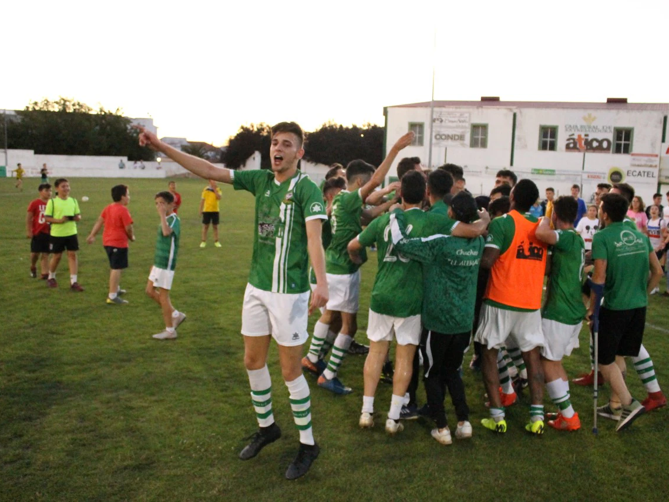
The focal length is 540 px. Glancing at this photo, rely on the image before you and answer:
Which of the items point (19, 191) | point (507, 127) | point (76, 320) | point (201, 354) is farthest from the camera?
point (507, 127)

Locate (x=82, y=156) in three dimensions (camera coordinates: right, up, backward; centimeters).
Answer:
(-3075, 1158, -6645)

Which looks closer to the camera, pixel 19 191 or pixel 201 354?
pixel 201 354

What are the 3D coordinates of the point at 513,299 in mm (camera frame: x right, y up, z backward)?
(1609, -436, -4824)

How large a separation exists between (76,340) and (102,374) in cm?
147

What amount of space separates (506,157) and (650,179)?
1018 centimetres

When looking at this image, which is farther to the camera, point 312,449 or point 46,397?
point 46,397

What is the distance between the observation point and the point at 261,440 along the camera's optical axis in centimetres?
437

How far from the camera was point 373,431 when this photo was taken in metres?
4.86

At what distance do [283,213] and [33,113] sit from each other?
80447 mm

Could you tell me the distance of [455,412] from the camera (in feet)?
16.9

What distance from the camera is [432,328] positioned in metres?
4.64

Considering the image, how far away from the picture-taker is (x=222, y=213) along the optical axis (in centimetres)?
2638

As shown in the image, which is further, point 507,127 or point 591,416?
point 507,127

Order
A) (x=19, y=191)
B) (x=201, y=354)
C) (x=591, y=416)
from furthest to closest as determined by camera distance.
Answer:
1. (x=19, y=191)
2. (x=201, y=354)
3. (x=591, y=416)

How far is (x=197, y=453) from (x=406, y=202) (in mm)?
2724

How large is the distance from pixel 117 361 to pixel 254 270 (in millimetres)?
3170

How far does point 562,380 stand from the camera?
4.92 m

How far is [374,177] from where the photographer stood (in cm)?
511

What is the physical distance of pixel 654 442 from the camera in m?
4.73

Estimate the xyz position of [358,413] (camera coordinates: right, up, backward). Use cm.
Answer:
(24, -158, -525)

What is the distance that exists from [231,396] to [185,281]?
238 inches

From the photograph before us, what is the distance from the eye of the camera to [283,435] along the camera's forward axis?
4737mm
